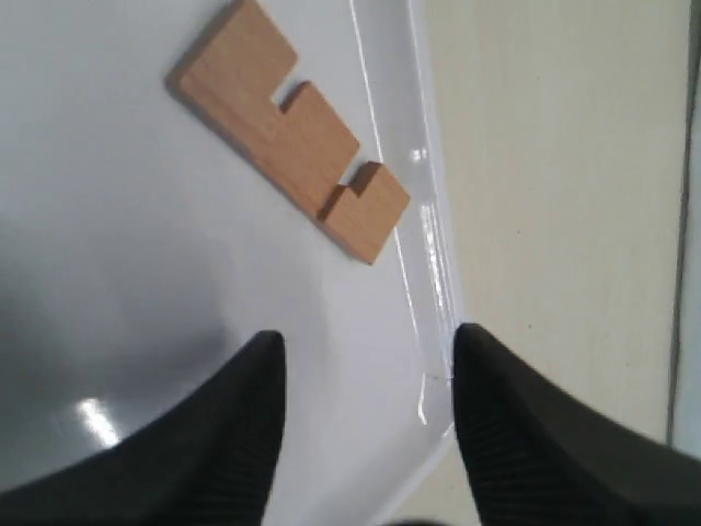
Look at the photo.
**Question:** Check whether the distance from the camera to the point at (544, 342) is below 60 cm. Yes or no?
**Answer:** Yes.

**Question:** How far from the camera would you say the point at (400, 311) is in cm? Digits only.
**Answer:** 18.6

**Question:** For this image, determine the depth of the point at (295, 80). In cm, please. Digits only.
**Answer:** 13.7

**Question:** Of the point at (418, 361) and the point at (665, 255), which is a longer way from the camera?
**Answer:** point at (665, 255)

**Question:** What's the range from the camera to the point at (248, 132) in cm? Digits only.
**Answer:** 12.4

